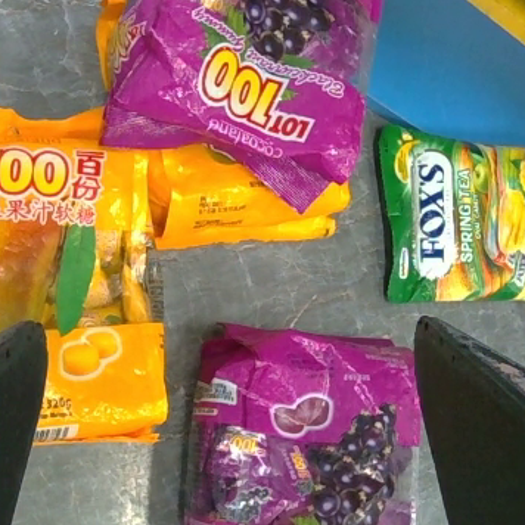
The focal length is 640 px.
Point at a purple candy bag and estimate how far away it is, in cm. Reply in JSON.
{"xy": [301, 512], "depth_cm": 33.8}
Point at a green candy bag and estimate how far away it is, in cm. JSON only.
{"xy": [466, 190], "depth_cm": 49.2}
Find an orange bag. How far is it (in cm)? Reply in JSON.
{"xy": [11, 223], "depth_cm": 29.3}
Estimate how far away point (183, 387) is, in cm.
39.0
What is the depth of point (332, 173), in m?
0.332
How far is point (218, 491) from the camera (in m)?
0.336
